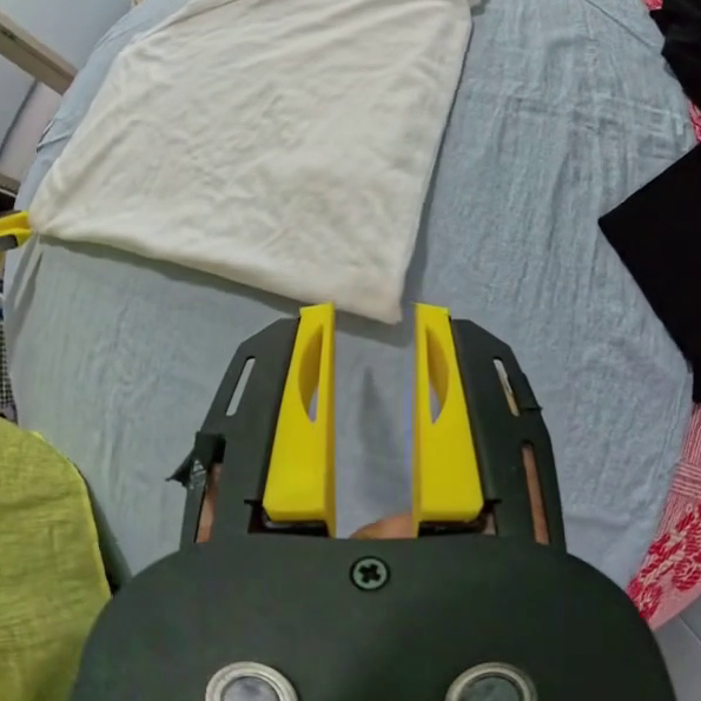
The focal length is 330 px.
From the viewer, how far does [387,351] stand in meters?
0.273

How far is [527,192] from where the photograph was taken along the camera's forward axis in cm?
24.4

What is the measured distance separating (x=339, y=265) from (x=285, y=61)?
0.949ft

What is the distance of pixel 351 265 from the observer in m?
0.279

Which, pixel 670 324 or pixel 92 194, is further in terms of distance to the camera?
pixel 92 194

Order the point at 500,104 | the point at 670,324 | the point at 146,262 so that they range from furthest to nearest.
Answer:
the point at 146,262 > the point at 500,104 > the point at 670,324

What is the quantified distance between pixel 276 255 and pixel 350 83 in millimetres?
208

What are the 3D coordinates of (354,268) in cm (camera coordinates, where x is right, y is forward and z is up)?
(0.3, 27.8, 7.1)

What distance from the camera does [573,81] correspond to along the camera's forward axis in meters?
0.227

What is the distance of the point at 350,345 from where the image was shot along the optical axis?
0.915 feet

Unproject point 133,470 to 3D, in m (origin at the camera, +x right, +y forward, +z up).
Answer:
(-0.268, 0.346, -0.150)

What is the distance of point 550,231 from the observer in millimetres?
239

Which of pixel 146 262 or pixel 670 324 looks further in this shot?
pixel 146 262

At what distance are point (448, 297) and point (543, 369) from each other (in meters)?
0.100

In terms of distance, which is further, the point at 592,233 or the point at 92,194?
the point at 92,194

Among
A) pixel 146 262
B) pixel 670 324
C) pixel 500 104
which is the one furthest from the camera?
pixel 146 262

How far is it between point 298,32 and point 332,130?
19.9 cm

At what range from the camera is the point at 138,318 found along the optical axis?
1.133 ft

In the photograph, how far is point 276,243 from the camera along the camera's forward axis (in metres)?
0.300

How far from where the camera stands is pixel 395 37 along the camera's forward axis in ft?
0.871

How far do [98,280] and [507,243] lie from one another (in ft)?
1.620

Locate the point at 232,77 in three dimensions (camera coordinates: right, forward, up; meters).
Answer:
(-0.164, 0.329, 0.353)

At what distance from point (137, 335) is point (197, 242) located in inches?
5.19
